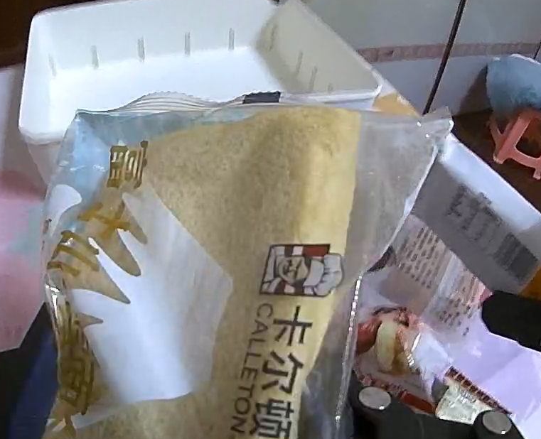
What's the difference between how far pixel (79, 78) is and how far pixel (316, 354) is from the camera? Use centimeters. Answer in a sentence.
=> From the viewpoint, pixel (79, 78) is farther than pixel (316, 354) by approximately 38.7 centimetres.
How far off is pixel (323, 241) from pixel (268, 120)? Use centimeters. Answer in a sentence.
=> A straight line from pixel (268, 120) to pixel (323, 241) would be 3.3 centimetres long.
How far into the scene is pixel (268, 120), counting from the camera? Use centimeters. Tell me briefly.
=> The scene depth at pixel (268, 120) is 10.3 centimetres.
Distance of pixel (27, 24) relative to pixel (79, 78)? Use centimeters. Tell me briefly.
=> The estimated distance from pixel (27, 24) to pixel (79, 78) is 113.3 centimetres.
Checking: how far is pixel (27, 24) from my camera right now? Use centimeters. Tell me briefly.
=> Pixel (27, 24) appears at a camera distance of 126.4 centimetres.
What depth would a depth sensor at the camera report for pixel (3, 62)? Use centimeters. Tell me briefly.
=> Pixel (3, 62) lies at roughly 132.2 centimetres from the camera.
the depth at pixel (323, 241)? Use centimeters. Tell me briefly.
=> The photo places pixel (323, 241) at a depth of 8.8 centimetres.
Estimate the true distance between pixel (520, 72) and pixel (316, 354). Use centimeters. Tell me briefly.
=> Going straight from pixel (520, 72) to pixel (316, 354) covers 174.2 centimetres.
